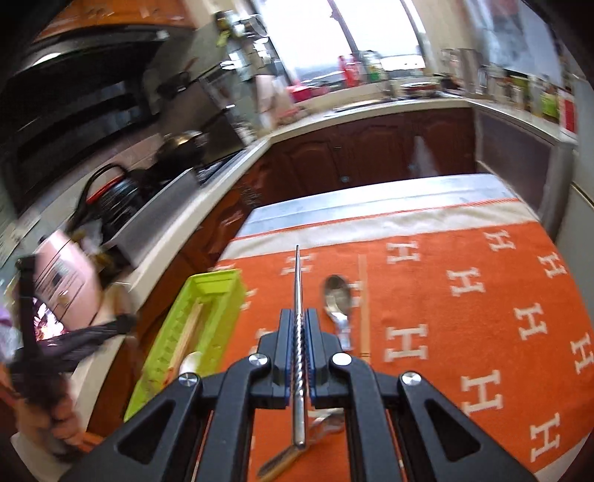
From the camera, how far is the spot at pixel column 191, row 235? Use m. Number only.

0.553

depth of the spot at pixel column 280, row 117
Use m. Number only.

1.266

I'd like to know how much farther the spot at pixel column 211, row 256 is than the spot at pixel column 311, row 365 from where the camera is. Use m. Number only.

0.547

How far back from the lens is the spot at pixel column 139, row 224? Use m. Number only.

0.434

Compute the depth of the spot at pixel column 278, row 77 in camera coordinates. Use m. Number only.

1.202

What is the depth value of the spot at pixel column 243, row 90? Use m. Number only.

1.027

